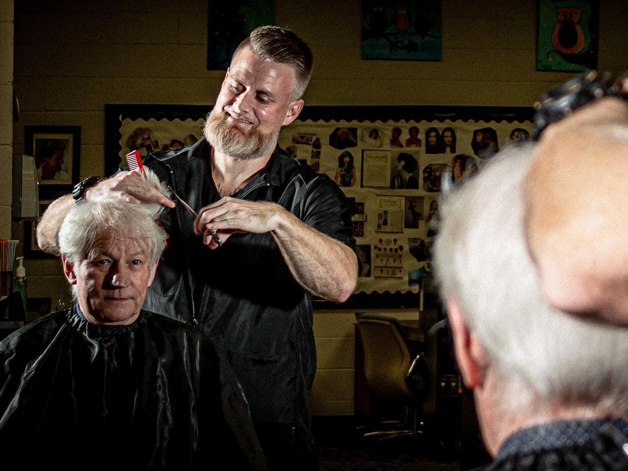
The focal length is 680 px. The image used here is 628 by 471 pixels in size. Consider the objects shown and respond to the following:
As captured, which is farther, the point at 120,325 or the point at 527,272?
the point at 120,325

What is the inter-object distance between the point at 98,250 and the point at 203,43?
3.49 metres

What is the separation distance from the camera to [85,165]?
4862 millimetres

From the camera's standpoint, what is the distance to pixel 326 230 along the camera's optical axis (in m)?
1.88

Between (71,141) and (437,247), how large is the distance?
4547 mm

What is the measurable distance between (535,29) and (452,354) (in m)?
2.63

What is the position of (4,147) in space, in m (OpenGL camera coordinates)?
(-1.24, 0.35, -2.80)

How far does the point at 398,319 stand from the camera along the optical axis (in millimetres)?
4744

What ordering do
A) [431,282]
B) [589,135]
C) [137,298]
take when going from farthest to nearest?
1. [431,282]
2. [137,298]
3. [589,135]

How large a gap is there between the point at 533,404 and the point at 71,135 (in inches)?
184

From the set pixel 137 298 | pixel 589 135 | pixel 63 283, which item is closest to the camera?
pixel 589 135

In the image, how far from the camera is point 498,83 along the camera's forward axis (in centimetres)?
499

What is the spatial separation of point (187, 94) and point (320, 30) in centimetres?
107

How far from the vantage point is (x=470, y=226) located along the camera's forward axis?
0.66m

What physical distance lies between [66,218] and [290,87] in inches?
27.5

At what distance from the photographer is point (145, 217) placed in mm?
1769

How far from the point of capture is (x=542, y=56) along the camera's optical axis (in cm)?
499

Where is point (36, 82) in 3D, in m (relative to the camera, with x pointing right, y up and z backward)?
(-1.93, 1.06, -4.84)

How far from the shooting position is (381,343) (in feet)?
14.4

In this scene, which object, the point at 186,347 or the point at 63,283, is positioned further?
the point at 63,283

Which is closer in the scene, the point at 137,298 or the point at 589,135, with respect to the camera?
the point at 589,135

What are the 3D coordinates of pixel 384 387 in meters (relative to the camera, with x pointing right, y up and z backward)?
(0.45, -0.98, -4.35)

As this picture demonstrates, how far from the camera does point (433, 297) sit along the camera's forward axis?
3.73m
